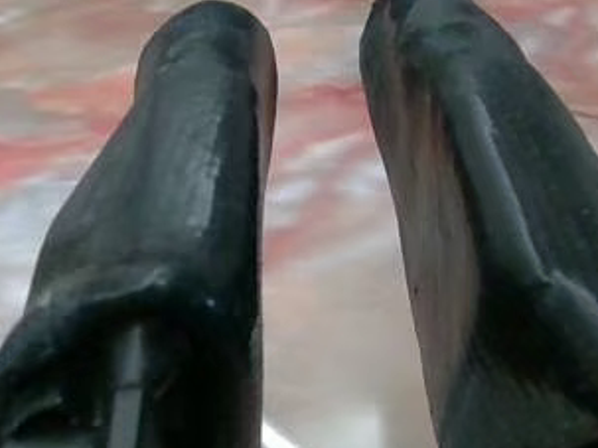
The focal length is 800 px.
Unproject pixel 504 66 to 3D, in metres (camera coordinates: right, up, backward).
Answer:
(0.020, 0.016, -0.078)

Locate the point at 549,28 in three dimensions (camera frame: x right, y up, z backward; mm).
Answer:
(144, 112, -450)

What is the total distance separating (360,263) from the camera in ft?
0.94

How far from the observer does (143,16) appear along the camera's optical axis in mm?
503

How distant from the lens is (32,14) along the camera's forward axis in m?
0.52

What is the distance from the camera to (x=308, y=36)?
0.46 m

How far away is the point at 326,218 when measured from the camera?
30.9cm

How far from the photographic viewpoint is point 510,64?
79 mm

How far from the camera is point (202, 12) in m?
0.09

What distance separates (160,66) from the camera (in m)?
0.08

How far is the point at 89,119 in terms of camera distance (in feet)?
1.28

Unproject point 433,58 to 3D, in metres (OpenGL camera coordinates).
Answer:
(0.014, 0.017, -0.080)
